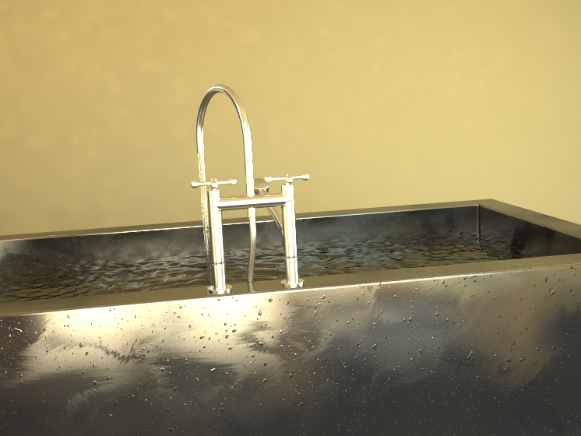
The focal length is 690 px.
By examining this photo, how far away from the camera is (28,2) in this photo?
448 cm

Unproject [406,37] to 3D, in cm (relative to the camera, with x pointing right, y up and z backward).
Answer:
(83, 128, -485)

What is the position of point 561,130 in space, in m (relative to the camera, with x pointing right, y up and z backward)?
(2.01, 0.65, -5.11)

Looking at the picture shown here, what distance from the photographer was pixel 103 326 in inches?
58.5

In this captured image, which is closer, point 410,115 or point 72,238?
point 72,238

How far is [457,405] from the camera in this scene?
1.62 meters

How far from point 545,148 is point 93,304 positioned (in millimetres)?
4355

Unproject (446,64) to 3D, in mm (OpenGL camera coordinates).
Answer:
(1121, 1104, -4918)

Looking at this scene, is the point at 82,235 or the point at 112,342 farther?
the point at 82,235

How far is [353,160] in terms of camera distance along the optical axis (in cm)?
494

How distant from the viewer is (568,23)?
4.99 meters

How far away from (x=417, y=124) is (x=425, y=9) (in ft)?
2.66

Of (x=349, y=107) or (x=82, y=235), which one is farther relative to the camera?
(x=349, y=107)

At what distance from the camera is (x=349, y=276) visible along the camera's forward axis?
1604 millimetres

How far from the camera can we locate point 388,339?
5.17 feet

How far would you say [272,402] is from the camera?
156 centimetres

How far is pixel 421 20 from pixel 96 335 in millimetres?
3983

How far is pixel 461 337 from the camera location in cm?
160

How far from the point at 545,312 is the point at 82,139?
3.72m

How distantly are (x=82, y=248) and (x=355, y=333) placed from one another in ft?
4.03

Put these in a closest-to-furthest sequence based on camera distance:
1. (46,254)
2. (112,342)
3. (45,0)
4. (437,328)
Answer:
(112,342), (437,328), (46,254), (45,0)

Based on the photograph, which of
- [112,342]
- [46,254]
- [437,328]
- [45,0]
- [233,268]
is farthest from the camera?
[45,0]

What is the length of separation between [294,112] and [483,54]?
144 cm
